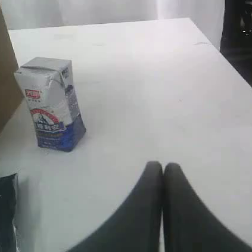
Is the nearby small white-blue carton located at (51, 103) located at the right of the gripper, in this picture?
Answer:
No
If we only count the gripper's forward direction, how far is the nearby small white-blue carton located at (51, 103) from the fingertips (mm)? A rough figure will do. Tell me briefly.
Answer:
Around 196mm to go.
